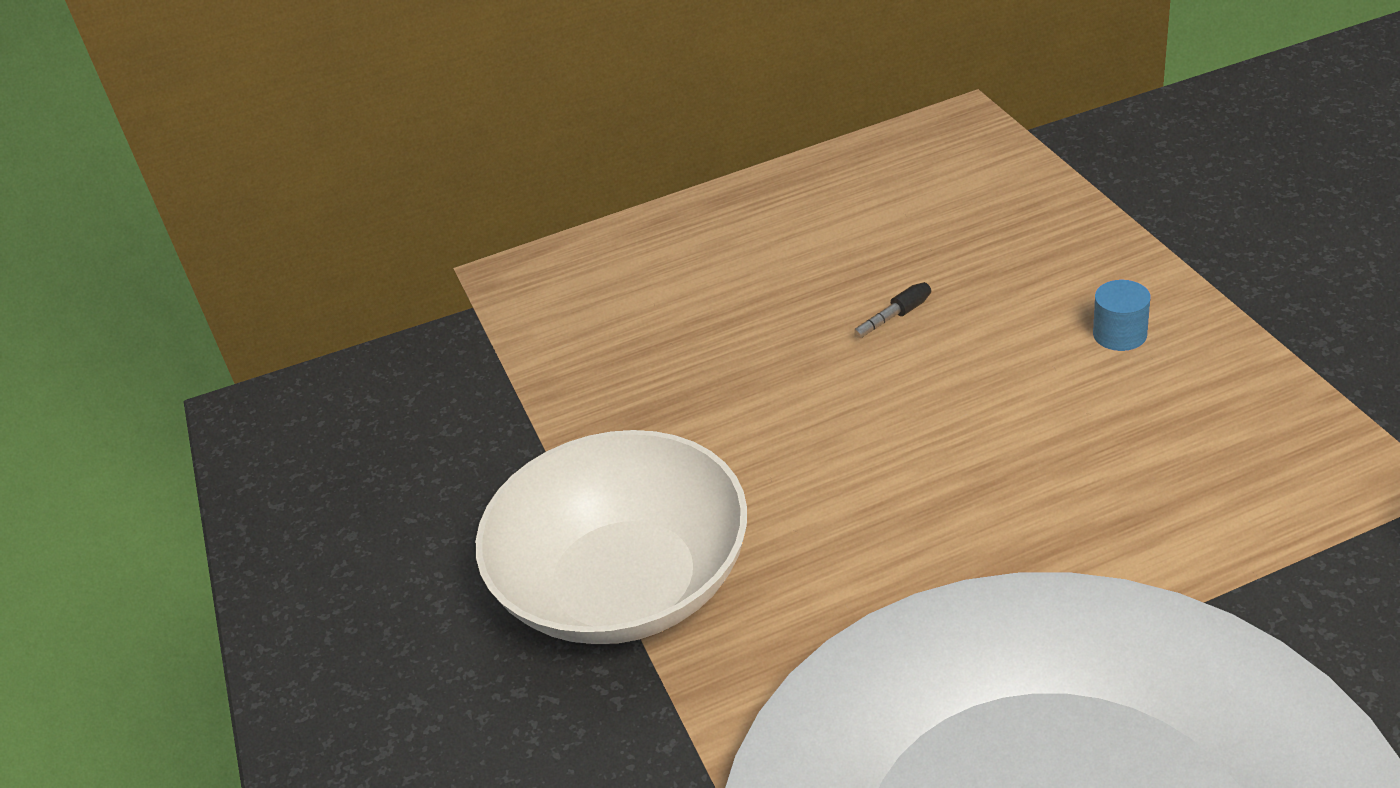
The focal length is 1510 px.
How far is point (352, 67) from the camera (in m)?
1.085
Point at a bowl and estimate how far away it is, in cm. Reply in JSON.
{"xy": [612, 536], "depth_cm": 71.4}
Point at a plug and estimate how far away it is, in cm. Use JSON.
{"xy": [896, 307], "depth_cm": 80.7}
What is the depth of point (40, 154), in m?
2.432
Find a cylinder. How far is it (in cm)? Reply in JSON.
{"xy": [1121, 315], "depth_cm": 75.6}
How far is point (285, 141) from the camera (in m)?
1.101
